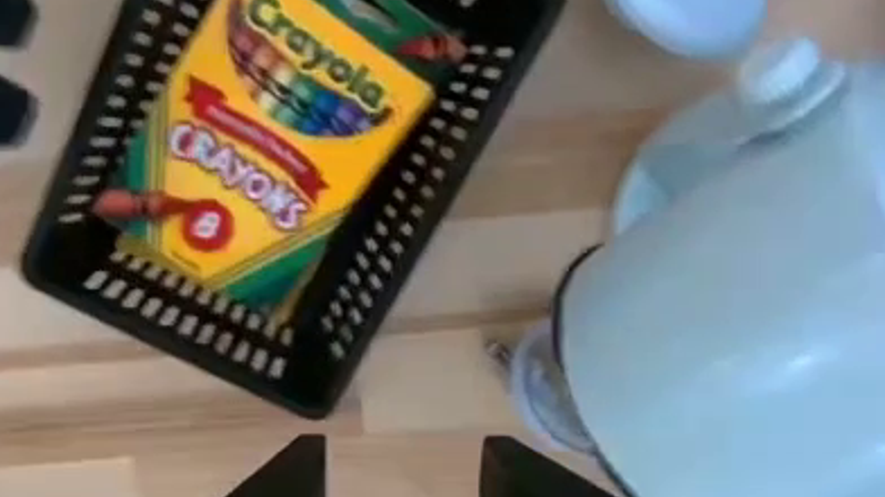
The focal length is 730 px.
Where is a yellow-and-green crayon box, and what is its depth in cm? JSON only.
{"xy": [296, 98], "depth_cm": 23.4}
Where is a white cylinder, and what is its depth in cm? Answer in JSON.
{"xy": [809, 324], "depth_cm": 15.6}
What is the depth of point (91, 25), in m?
0.26
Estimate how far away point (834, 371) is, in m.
0.15
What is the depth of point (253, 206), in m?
0.25
